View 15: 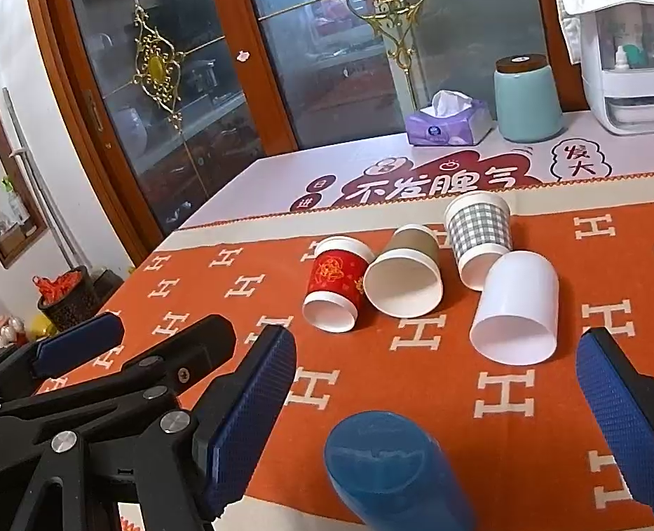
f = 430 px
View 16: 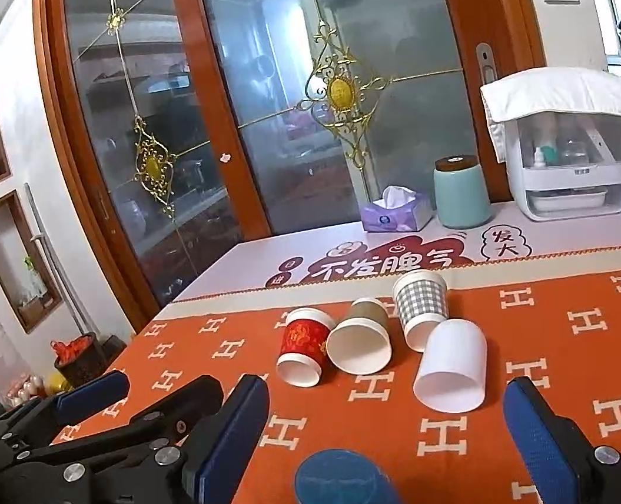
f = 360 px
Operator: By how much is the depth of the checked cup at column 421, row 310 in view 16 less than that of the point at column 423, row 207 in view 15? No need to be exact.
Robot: 192 mm.
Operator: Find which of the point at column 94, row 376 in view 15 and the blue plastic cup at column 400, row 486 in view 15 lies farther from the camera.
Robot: The point at column 94, row 376 in view 15.
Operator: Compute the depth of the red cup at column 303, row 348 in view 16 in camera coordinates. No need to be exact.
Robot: 417 mm.
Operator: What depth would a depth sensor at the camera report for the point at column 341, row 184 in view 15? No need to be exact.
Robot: 764 mm.
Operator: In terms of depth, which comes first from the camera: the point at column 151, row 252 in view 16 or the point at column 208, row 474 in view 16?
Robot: The point at column 208, row 474 in view 16.
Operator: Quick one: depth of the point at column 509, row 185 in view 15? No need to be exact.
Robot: 561 mm.
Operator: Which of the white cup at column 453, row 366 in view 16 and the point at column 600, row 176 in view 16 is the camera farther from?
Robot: The point at column 600, row 176 in view 16.
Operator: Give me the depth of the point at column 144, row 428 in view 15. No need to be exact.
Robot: 108 mm.
